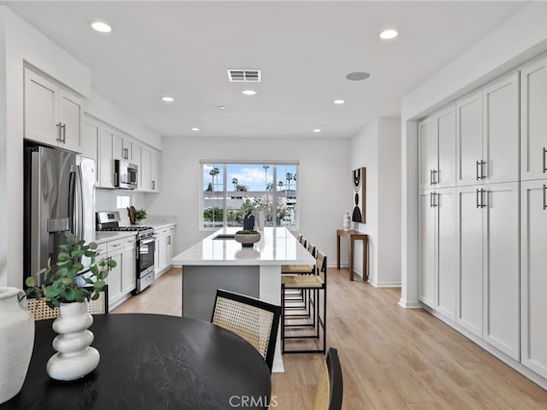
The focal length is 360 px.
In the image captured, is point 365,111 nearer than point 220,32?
No

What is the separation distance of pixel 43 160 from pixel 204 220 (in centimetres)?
451

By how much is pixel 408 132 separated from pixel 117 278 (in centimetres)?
388

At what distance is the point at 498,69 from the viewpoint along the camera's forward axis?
2.66 m

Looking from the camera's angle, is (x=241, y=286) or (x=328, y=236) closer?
(x=241, y=286)

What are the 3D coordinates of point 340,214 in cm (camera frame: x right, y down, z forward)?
(133, 18, 709)

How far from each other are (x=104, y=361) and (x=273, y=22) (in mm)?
2344

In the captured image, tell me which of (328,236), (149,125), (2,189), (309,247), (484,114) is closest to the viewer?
(2,189)

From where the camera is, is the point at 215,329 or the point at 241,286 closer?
the point at 215,329

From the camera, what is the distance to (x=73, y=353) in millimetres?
1041

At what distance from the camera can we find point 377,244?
17.8ft

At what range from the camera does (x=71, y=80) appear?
123 inches

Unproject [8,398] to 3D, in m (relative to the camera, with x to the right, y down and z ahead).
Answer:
(-0.67, 0.49, 0.92)

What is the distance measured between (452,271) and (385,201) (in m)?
2.06

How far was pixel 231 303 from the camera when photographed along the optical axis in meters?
1.65

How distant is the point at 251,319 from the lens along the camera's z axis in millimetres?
1530

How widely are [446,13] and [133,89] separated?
326 centimetres

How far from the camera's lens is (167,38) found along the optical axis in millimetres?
2834

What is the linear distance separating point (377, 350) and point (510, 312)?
107 centimetres

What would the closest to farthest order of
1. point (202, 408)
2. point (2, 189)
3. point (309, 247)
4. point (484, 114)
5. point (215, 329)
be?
point (202, 408), point (215, 329), point (2, 189), point (484, 114), point (309, 247)

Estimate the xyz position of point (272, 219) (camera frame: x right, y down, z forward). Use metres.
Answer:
(-0.03, 0.30, 7.13)

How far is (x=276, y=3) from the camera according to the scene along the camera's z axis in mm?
2315

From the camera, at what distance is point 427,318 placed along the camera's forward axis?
391 centimetres
